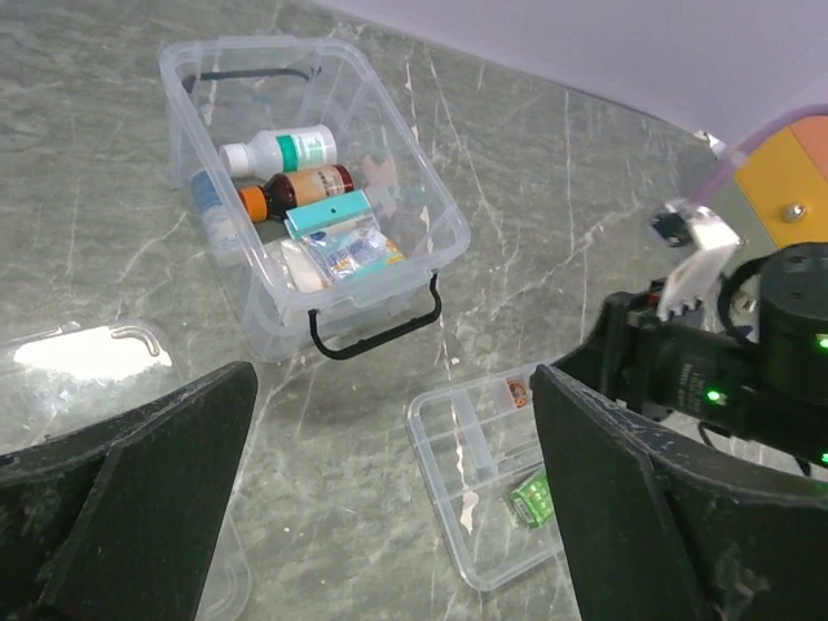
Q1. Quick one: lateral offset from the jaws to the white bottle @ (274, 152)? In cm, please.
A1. Something like 12.6 cm left.

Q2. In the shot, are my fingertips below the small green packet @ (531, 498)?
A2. No.

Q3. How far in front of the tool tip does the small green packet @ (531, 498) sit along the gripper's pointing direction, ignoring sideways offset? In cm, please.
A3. 7.6 cm ahead.

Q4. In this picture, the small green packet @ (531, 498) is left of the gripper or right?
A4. right

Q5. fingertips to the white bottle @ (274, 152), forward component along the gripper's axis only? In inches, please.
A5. I'd say 12.3 in.

